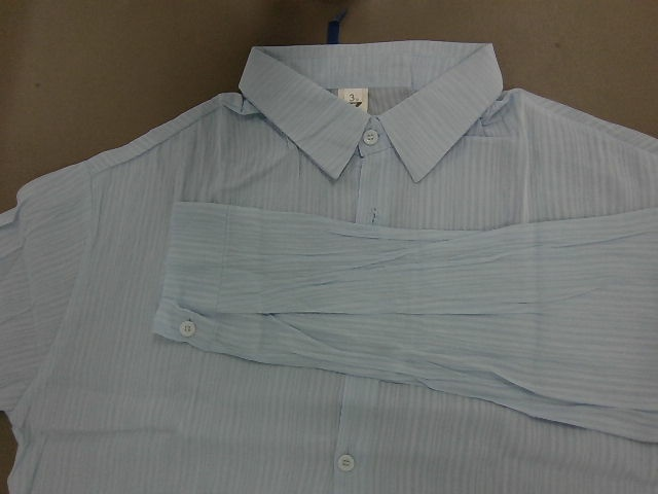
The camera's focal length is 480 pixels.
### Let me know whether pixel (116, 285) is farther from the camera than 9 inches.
Yep.

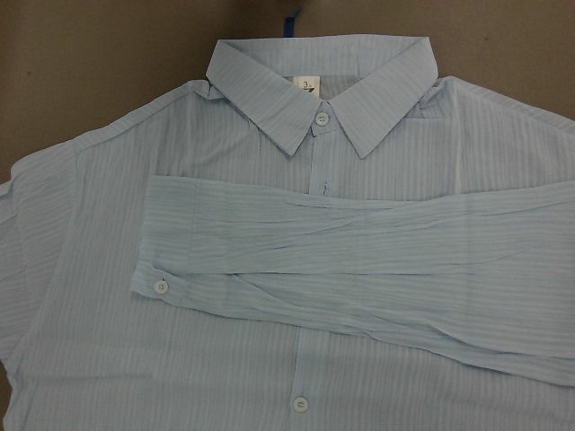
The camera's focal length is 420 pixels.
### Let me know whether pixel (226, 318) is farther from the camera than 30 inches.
Nope.

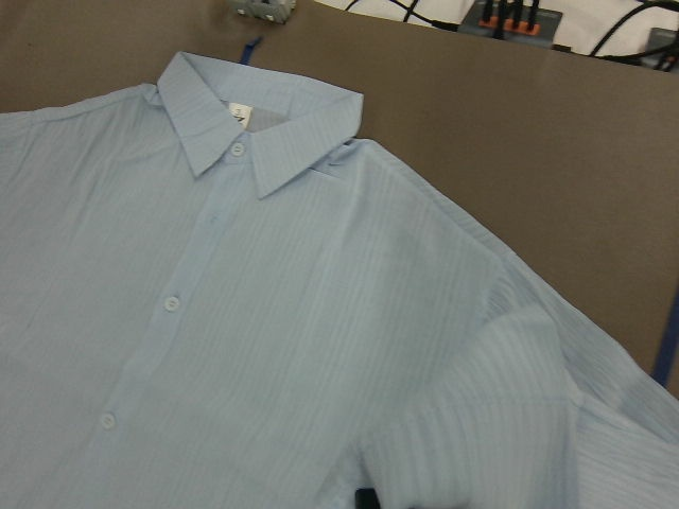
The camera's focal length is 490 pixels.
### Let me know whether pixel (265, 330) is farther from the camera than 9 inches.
Yep.

